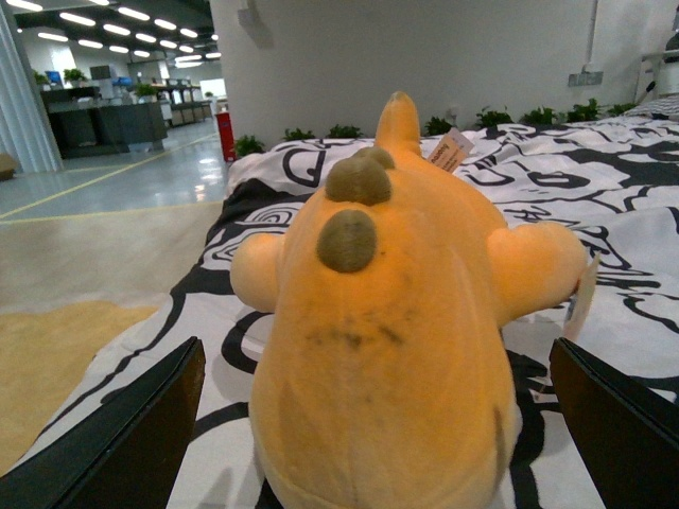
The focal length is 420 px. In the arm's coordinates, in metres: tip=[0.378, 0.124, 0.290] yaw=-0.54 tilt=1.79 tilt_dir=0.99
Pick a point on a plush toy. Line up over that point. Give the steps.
Plush toy: pixel (383, 407)
Going straight down, the gripper lands at: (385, 457)
Gap right in the image ≈ 0.002 m
Gap up in the image ≈ 0.007 m
Image right, in the arm's axes = (cos(yaw), sin(yaw)) = (cos(-0.54), sin(-0.54)) = (0.858, -0.514)
Image up, in the arm's axes = (-sin(yaw), cos(yaw)) = (0.514, 0.858)
Move = gap right × image right + gap up × image up = 0.002 × (0.858, -0.514) + 0.007 × (0.514, 0.858) = (0.005, 0.005) m
New position = tip + move = (0.378, 0.124) + (0.005, 0.005) = (0.383, 0.129) m
Distance to move = √(0.005² + 0.005²) = 0.007 m
Lined up before the move (within 0.02 m)? 0.007 < 0.02, so yes
